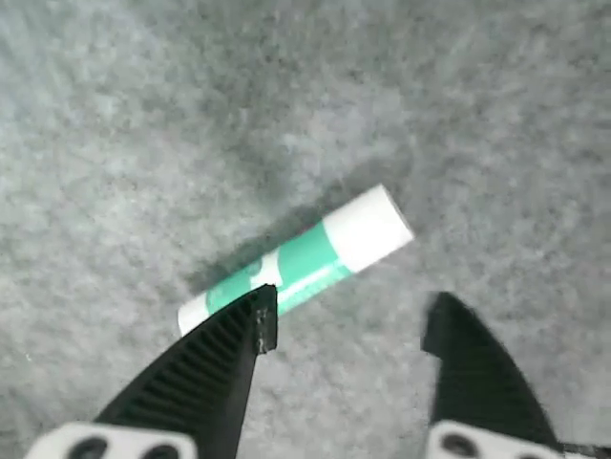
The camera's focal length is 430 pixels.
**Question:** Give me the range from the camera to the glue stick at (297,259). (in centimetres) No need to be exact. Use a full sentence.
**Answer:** From the viewpoint of this photo, the glue stick at (297,259) is 13 cm away.

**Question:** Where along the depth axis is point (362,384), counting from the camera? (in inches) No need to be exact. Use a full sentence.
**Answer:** From the viewpoint of this photo, point (362,384) is 7 in away.

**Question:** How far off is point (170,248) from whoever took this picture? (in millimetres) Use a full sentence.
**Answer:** Along the camera's viewing axis, point (170,248) is 143 mm out.

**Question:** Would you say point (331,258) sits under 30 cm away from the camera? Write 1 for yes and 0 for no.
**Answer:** 1

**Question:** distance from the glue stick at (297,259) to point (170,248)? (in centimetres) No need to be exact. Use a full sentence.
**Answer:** The Euclidean distance from the glue stick at (297,259) to point (170,248) measures 4 cm.

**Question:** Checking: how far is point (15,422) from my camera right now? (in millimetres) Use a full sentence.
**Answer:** Along the camera's viewing axis, point (15,422) is 184 mm out.

